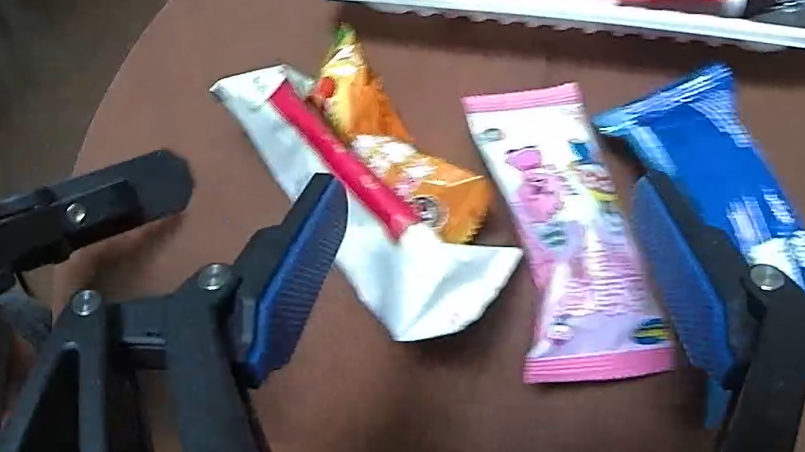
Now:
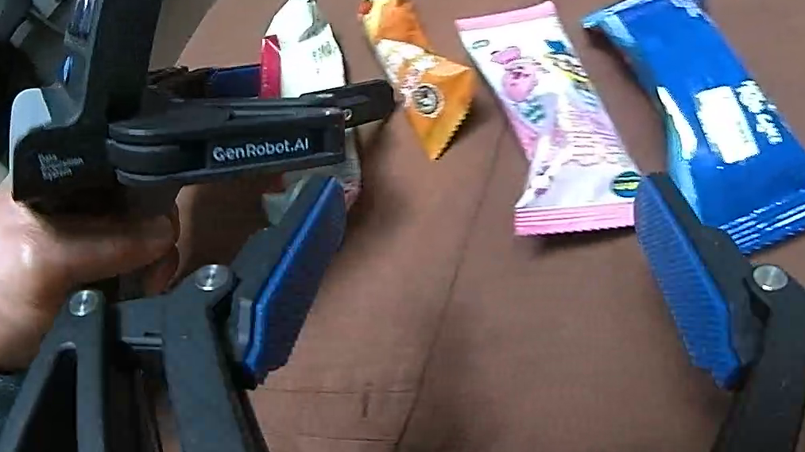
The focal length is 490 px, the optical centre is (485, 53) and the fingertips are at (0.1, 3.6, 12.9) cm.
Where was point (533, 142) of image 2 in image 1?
[548, 266]
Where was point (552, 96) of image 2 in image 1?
[578, 226]
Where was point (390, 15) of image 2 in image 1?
[360, 98]
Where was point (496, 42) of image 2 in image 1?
[511, 135]
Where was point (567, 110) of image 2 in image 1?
[595, 249]
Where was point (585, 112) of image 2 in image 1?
[612, 248]
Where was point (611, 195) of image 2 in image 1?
[634, 343]
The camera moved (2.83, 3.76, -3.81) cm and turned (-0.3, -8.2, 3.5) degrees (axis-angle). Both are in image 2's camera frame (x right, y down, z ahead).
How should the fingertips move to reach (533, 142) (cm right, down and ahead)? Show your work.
Match in image 1: (548, 266)
Lens distortion: too large to triangulate
Estimated depth ≈ 18.1 cm
Right of the camera = (x − centre x) × depth / focal length = (533 − 485) × 18.1 / 490 = 1.8 cm
Down from the camera = (y − centre y) × depth / focal length = (142 − 53) × 18.1 / 490 = 3.3 cm
Offset = (right, down, depth) − fingertips = (1.8, 3.3, 18.1) − (0.1, 3.6, 12.9) = (1.7, -0.3, 5.2) cm
Between the fingers? no
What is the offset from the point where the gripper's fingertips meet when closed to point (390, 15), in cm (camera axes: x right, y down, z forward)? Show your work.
Match in image 1: (360, 98)
Lens distortion: small
Without the rotation = (360, 98) rotated by (0.3, 8.2, -3.5) degrees = (435, 100)
Parallax in y = 100 − 15 = 85 px
Pixels from centre = 100 − 53 = 47 px
Depth = (focal length × move down − pixels from centre × move ahead) / parallax = (490 × 3.76 − 47 × (-3.81)) / 85 = (1842.4 − (-179.07)) / 85 = 2021.47 / 85 = 23.8 cm
Right of the camera = (x − centre x) × depth / focal length = (390 − 485) × 23.8 / 490 = -4.6 cm
Down from the camera = (y − centre y) × depth / focal length = (15 − 53) × 23.8 / 490 = -1.8 cm
Offset = (right, down, depth) − fingertips = (-4.6, -1.8, 23.8) − (0.1, 3.6, 12.9) = (-4.7, -5.4, 10.9) cm
Between the fingers? no
